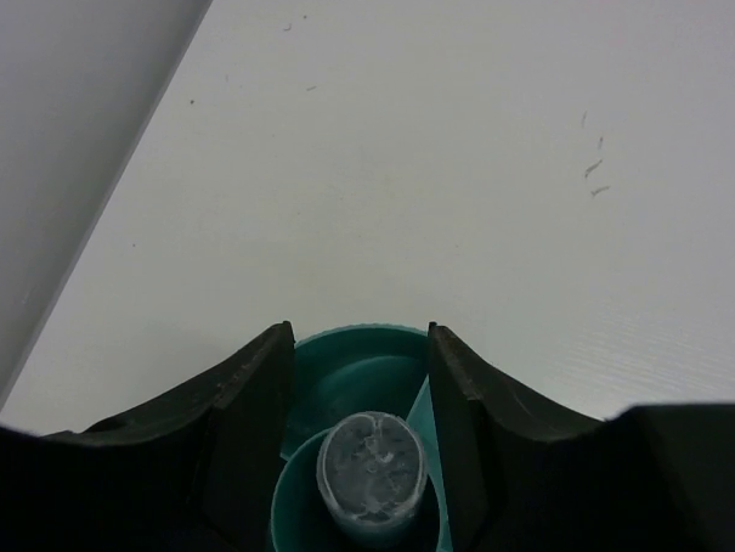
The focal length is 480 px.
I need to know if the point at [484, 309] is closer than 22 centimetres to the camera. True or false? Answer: false
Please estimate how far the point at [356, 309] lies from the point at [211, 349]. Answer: 10.3 centimetres
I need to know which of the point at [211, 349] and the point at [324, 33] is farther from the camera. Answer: the point at [324, 33]
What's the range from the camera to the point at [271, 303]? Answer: 33.0 centimetres
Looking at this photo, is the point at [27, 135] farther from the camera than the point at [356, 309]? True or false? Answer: true
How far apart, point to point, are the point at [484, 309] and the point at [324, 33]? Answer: 27.3 centimetres
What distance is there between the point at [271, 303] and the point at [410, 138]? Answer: 15.8 centimetres
